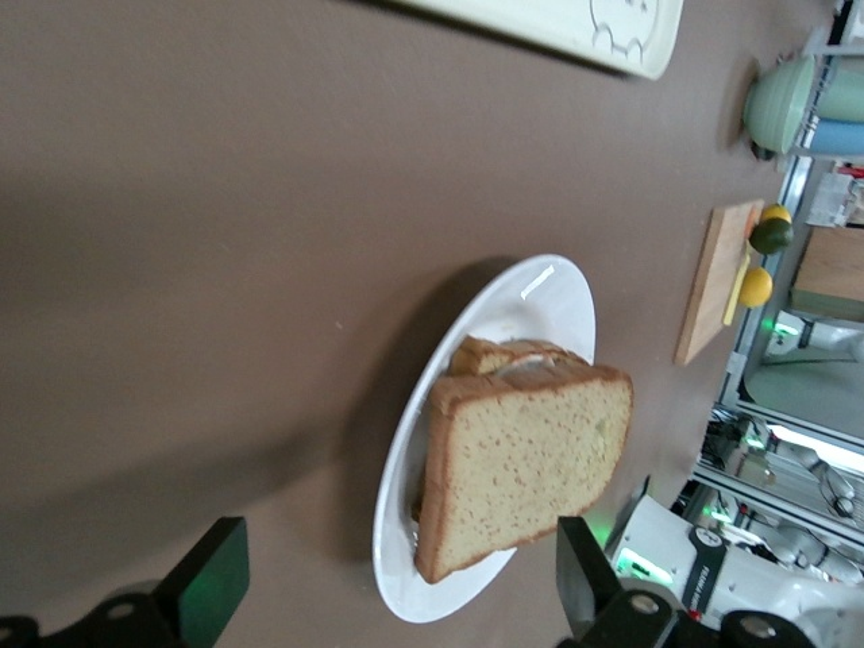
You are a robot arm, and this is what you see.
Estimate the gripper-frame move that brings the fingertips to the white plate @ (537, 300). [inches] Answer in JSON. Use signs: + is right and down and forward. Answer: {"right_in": 2.8, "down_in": -2.6, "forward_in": 6.1}
